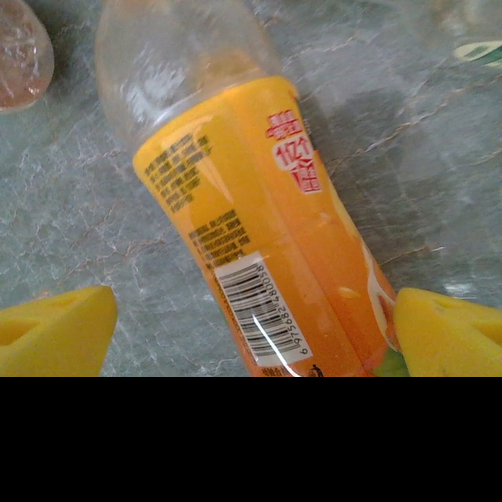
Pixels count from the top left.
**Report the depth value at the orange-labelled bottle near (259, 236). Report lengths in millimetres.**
Looks like 91 mm.

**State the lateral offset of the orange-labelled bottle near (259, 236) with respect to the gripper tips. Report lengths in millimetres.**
1 mm right, approximately.

